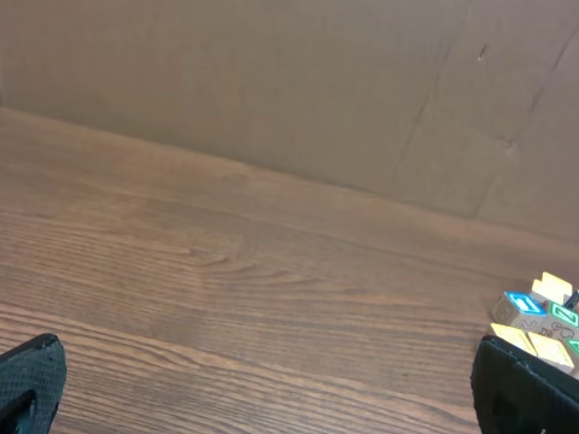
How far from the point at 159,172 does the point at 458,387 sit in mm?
418

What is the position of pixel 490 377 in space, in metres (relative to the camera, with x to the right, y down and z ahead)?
(0.042, 0.034, 0.084)

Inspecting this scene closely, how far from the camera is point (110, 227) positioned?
0.391m

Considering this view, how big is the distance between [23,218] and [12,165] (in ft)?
0.395

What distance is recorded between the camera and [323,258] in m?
0.441

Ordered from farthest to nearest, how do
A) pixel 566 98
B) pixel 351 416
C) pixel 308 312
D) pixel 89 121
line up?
pixel 89 121
pixel 566 98
pixel 308 312
pixel 351 416

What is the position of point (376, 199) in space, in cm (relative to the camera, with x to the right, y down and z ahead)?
(13.4, -2.7, 61.6)

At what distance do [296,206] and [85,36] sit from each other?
39.2 cm

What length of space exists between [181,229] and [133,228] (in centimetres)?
5.0

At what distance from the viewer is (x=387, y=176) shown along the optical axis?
62.2cm

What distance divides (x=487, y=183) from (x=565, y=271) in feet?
0.521

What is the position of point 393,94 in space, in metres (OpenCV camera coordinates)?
(0.146, -0.172, 0.562)

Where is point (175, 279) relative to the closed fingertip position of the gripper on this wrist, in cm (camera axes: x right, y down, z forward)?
(-9.7, 2.3, 25.6)

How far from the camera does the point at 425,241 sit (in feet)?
1.756

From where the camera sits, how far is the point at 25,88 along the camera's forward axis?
1.929 ft

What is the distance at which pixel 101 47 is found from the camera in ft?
1.806

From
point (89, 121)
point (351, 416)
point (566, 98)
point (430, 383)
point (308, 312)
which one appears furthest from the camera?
point (89, 121)

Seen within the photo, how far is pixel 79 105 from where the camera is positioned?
0.594 meters

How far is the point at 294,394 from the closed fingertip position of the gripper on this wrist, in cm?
20.9

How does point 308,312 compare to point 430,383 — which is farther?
point 308,312

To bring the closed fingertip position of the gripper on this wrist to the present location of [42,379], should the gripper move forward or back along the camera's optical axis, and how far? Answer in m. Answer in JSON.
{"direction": "back", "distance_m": 0.019}

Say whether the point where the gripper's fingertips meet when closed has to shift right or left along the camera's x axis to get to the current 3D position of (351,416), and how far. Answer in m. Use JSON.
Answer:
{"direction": "right", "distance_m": 0.051}

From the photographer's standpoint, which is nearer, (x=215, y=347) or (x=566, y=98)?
(x=215, y=347)

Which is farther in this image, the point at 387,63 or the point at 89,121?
the point at 89,121

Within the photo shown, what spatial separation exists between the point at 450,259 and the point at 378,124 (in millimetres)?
216

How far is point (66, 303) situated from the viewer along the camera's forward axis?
0.968ft

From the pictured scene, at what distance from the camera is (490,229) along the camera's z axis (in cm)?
61.9
